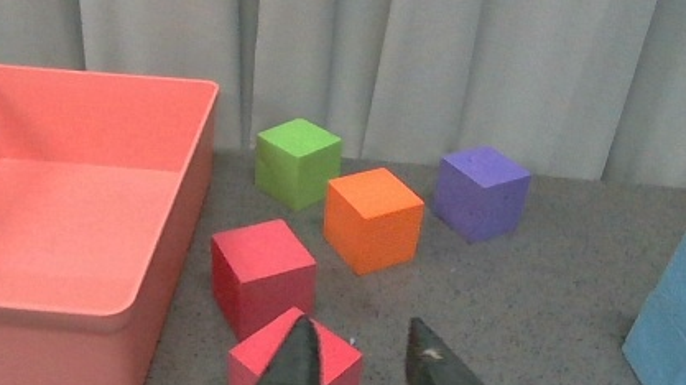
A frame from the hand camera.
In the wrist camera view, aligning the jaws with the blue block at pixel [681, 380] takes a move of 25 centimetres to the right and 24 centimetres down.
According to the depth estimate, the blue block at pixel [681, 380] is 43 centimetres from the camera.
